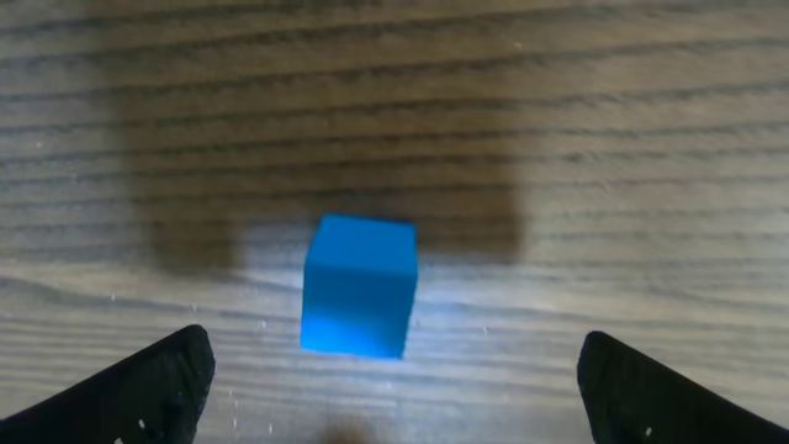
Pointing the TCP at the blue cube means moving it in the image up.
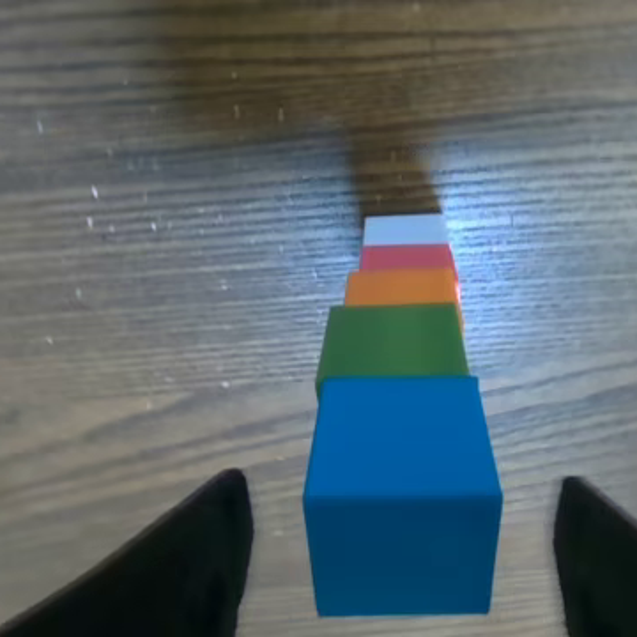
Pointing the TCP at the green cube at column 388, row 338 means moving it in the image up.
